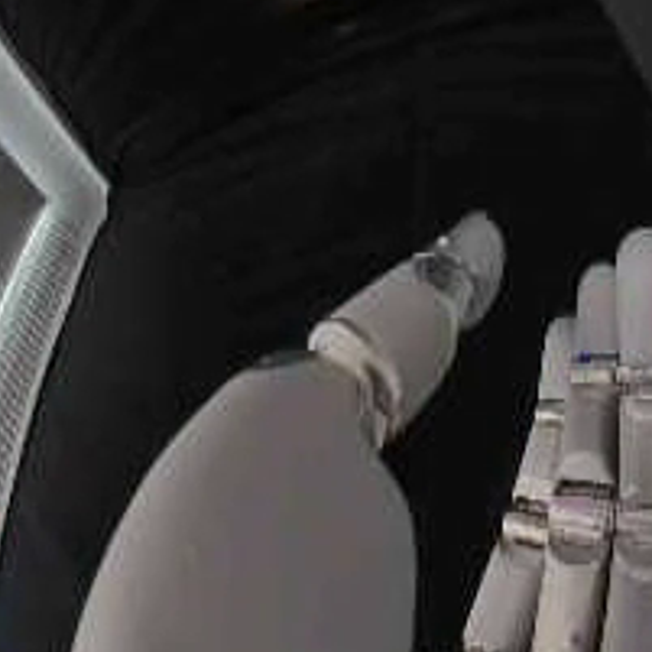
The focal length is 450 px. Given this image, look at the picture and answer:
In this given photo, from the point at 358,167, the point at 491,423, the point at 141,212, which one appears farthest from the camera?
the point at 141,212

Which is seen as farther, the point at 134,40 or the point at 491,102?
the point at 134,40

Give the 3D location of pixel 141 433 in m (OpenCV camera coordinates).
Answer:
(-0.401, 0.168, 0.924)

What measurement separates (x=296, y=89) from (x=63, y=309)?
0.94 metres

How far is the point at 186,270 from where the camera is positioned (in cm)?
101.3

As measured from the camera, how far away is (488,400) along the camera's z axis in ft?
1.82

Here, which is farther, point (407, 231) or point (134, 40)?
point (134, 40)

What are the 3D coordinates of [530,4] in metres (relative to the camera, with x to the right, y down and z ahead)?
(0.342, -0.494, 0.702)

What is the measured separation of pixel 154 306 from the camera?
3.440ft

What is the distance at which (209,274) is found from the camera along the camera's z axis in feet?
3.14

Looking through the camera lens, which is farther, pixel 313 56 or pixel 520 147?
pixel 313 56

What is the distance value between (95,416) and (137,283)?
0.28 meters

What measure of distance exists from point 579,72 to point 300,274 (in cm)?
55.0

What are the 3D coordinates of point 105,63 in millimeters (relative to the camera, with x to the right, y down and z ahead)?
(-597, -555, 1078)

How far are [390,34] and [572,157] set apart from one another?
45.8cm

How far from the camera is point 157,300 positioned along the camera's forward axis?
1.05m

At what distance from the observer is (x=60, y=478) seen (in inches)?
41.44

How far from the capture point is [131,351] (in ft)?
3.44

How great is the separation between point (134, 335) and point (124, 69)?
0.56 meters

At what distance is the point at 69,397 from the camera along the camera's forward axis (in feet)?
3.92

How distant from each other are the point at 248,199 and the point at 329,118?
217mm

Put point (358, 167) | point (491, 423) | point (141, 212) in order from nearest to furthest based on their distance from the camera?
point (491, 423) < point (358, 167) < point (141, 212)

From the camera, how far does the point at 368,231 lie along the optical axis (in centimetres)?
74.5
